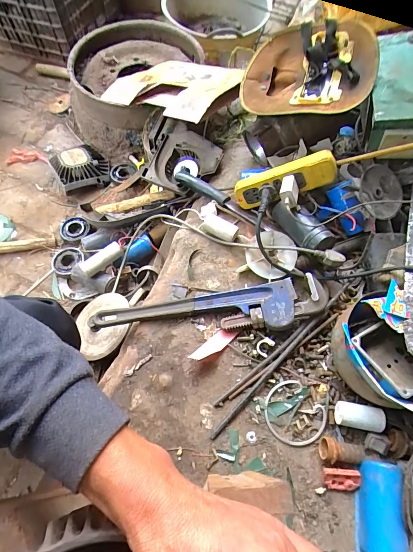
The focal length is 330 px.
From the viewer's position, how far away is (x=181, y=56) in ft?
3.372

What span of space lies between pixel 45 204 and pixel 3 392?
87.8 cm

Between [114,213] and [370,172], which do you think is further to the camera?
[114,213]

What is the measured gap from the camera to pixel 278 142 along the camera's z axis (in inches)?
27.26

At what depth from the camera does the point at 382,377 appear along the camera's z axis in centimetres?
48.6

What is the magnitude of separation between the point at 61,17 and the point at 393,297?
1.901 metres

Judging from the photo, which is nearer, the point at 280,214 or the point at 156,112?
the point at 280,214

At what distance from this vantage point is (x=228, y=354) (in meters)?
0.583

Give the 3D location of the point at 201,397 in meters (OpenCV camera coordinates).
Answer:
(-0.008, 0.201, 0.552)

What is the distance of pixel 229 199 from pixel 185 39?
0.693m

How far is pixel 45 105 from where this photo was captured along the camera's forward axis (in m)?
1.279

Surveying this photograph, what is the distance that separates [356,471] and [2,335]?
50.0 centimetres

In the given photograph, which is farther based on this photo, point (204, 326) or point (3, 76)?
point (3, 76)

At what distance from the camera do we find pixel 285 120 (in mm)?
620

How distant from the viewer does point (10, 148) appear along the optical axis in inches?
42.64

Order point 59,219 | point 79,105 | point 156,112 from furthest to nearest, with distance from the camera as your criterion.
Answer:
point 79,105 → point 59,219 → point 156,112

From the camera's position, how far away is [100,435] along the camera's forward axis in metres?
0.221

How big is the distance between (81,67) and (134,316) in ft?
3.147

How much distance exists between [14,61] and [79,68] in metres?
0.594

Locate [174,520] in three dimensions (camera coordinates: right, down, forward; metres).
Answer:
(-0.019, 0.146, 0.199)

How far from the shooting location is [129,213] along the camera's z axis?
895 millimetres

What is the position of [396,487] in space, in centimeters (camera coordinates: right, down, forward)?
(25.5, 28.4, 44.8)

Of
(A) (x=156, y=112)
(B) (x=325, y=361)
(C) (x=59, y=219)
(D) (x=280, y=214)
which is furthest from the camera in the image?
(C) (x=59, y=219)
